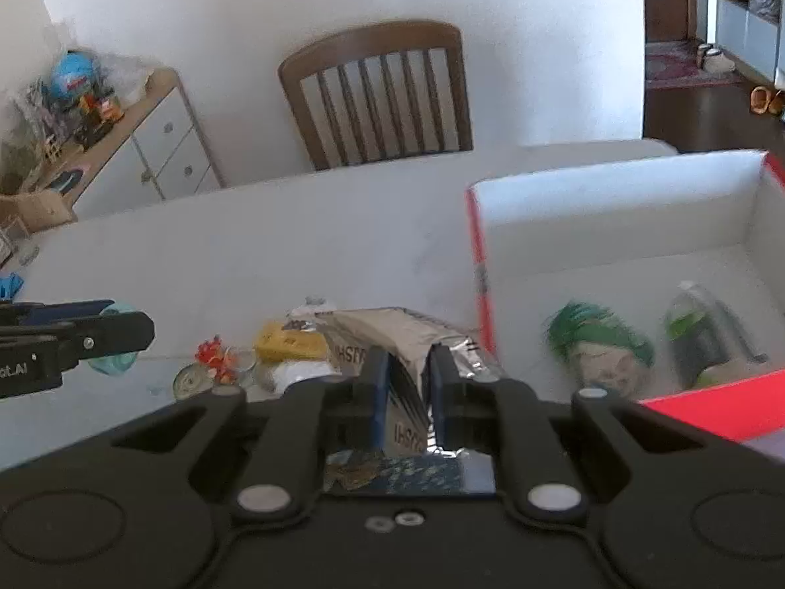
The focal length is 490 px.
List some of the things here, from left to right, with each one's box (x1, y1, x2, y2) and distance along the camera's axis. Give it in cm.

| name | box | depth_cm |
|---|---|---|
| white drawer cabinet | [72, 140, 162, 220] | 94.2 |
| white drawer cabinet | [133, 89, 193, 173] | 110.6 |
| white drawer cabinet | [157, 130, 210, 200] | 119.5 |
| yellow package | [254, 321, 329, 363] | 40.4 |
| brown wooden chair | [279, 21, 473, 170] | 120.6 |

